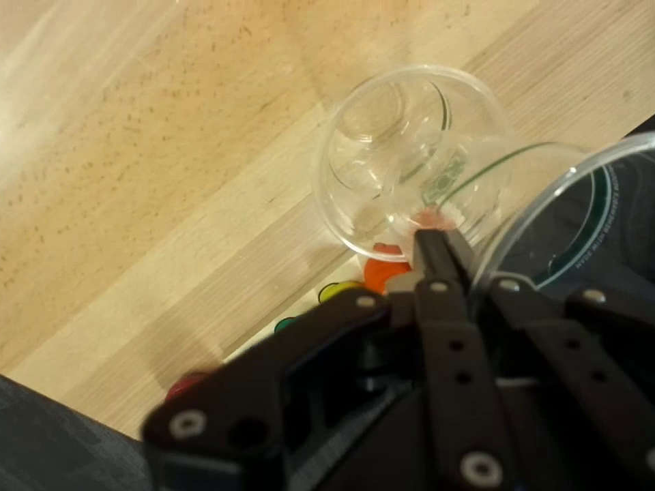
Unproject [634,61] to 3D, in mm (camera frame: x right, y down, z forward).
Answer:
(212, -127, 333)

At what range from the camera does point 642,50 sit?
329mm

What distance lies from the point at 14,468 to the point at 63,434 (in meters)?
0.23

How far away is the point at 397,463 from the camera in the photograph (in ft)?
0.25

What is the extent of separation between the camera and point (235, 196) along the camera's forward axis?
1.133 ft

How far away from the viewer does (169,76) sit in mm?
302

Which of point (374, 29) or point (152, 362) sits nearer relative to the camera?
point (374, 29)

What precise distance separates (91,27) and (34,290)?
0.19 metres

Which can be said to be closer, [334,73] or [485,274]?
[485,274]

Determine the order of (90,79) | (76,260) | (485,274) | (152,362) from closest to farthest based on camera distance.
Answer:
(485,274) → (90,79) → (76,260) → (152,362)

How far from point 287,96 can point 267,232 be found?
0.10m

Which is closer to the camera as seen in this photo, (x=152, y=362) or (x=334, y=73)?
(x=334, y=73)

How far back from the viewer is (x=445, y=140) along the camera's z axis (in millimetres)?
336

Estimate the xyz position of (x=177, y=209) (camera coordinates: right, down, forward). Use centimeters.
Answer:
(-10.0, -2.5, 34.6)

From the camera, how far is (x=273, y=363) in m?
0.10

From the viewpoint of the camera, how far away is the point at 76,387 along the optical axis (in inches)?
16.40

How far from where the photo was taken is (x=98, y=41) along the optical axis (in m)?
0.29

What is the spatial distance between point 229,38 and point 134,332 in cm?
23.0

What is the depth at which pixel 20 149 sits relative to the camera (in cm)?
31.5

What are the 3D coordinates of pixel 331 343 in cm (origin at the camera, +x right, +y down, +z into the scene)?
(0.1, 2.0, 10.4)

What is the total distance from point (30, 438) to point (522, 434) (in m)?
1.96

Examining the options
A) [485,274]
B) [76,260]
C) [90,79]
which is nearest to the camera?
[485,274]

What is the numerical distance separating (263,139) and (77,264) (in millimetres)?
157
